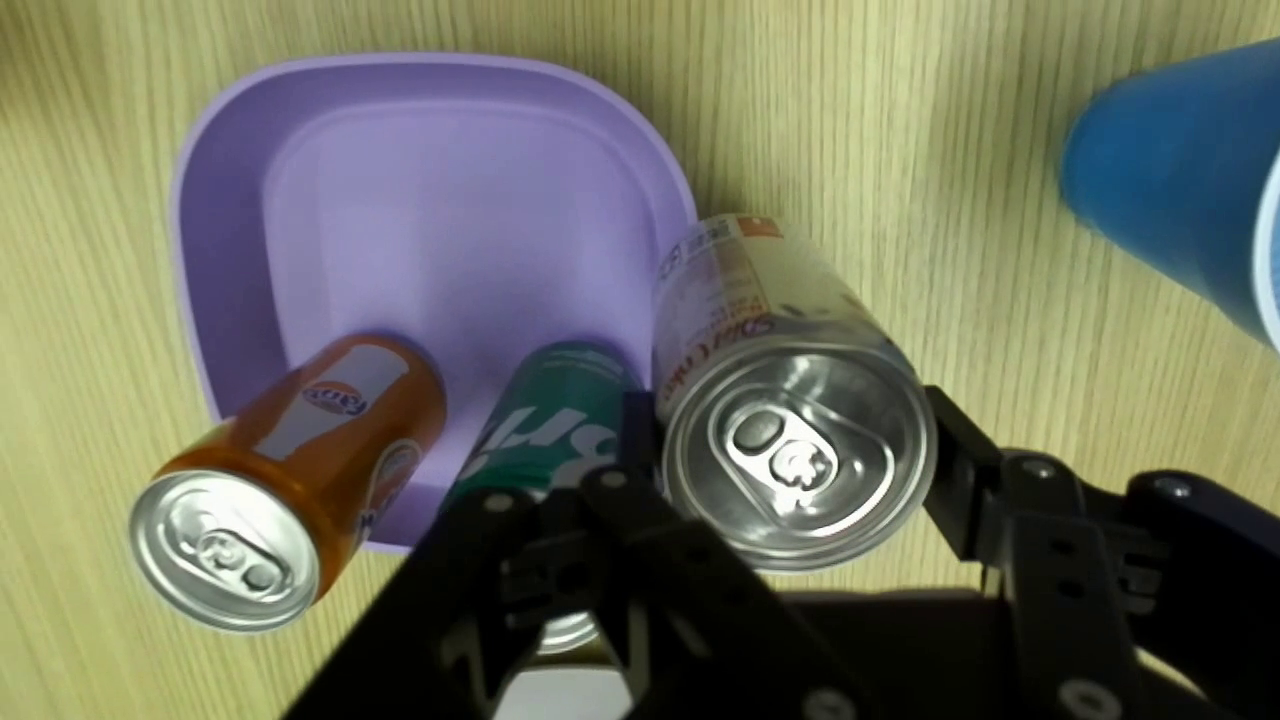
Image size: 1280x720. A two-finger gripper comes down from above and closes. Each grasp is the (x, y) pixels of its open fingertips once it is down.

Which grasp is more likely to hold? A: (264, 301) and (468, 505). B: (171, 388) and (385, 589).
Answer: B

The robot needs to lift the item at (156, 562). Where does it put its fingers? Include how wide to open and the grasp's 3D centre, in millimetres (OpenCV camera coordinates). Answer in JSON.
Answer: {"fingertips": [[182, 409], [379, 572]], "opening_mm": 77, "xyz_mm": [-113, 44, 227]}

